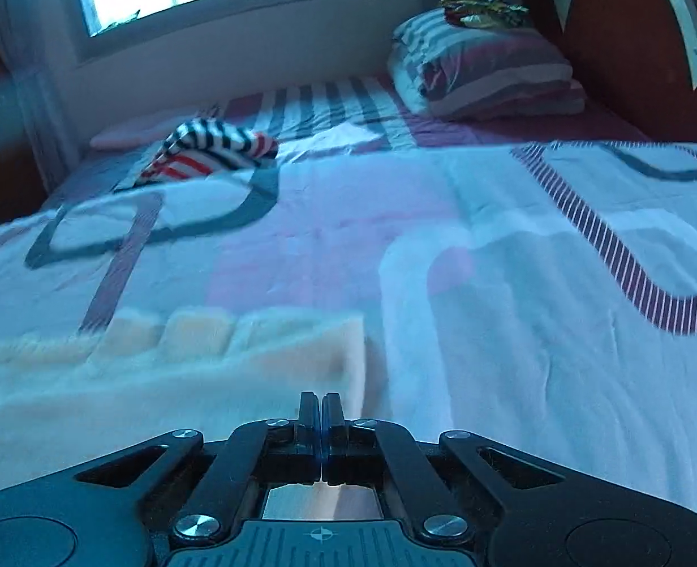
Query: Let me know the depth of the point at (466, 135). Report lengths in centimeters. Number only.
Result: 104
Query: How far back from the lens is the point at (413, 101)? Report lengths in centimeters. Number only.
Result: 122
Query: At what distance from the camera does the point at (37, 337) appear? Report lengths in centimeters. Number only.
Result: 23
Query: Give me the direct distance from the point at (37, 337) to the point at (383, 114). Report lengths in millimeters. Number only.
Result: 1186
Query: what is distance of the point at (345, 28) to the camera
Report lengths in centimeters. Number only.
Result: 156
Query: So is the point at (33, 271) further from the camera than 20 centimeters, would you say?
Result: yes
